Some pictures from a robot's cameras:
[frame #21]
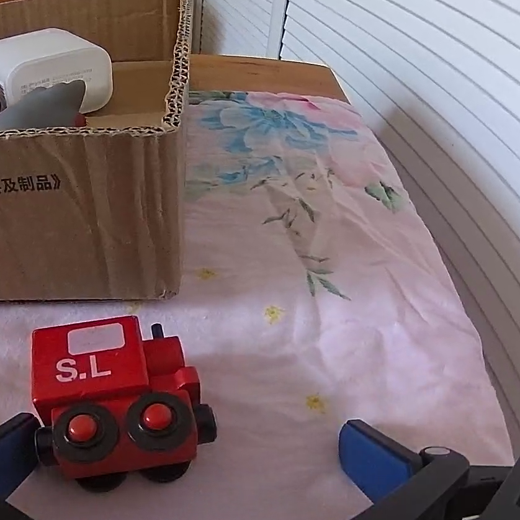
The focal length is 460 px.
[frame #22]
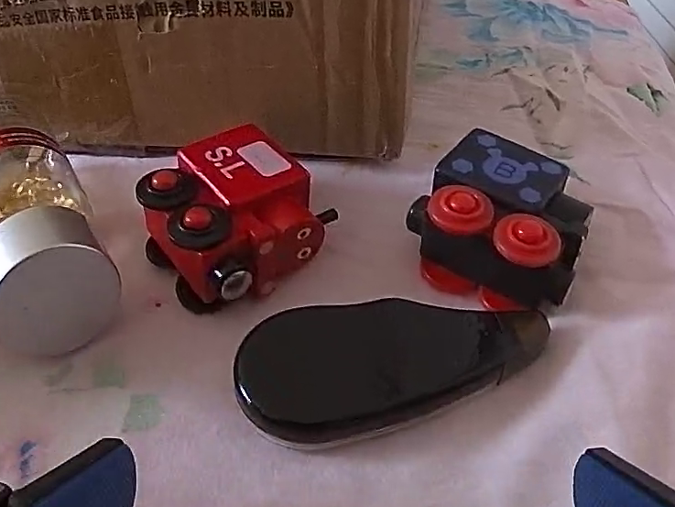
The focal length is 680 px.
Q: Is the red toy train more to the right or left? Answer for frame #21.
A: left
